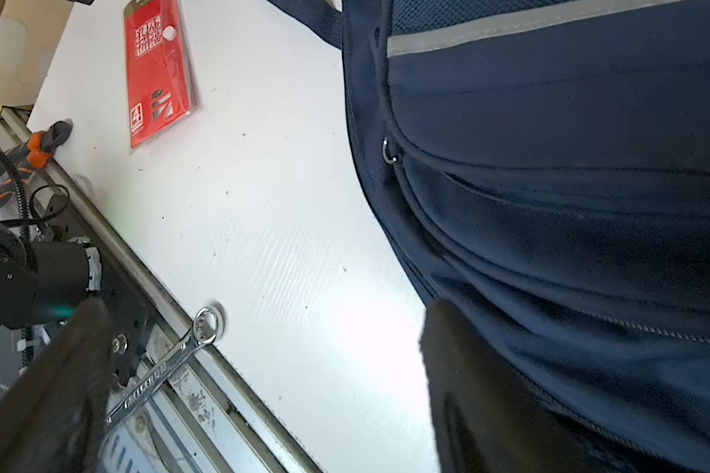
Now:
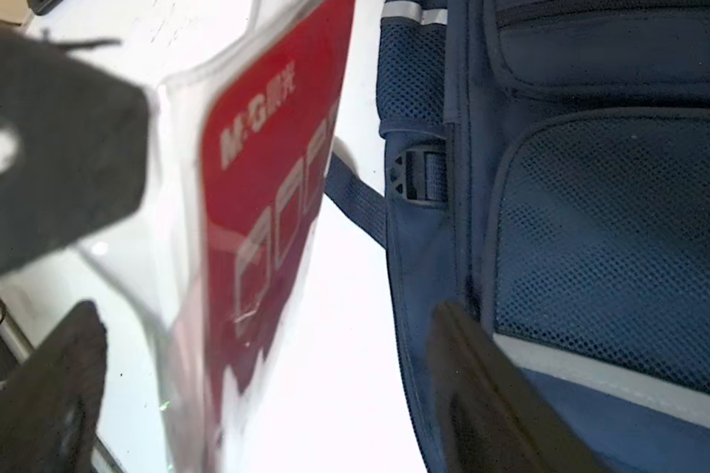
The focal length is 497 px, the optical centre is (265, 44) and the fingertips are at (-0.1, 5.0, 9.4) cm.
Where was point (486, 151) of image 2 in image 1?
out of view
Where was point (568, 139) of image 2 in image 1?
out of view
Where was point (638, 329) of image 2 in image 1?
out of view
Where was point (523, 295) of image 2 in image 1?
[411, 1]
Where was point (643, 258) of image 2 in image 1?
out of view
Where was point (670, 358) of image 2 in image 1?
out of view
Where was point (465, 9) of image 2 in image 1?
out of view
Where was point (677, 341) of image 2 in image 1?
out of view
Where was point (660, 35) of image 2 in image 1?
out of view
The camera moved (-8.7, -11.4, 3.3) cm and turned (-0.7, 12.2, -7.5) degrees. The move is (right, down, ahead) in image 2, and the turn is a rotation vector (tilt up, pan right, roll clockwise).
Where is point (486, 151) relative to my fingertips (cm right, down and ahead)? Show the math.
Same point in image 1: out of view, so can't triangulate
Estimated depth ≈ 24.9 cm
Right of the camera ≈ 11.0 cm
Down from the camera ≈ 5.1 cm
From the fingertips = (right, down, depth) - fingertips = (11.0, 5.1, 24.9) - (-0.1, 5.0, 9.4) = (11.1, 0.1, 15.5) cm
Between the fingers? no
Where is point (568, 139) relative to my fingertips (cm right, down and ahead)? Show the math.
Same point in image 1: out of view, so can't triangulate
Estimated depth ≈ 21.7 cm
Right of the camera ≈ 13.2 cm
Down from the camera ≈ 3.9 cm
From the fingertips = (right, down, depth) - fingertips = (13.2, 3.9, 21.7) - (-0.1, 5.0, 9.4) = (13.3, -1.1, 12.3) cm
Between the fingers? no
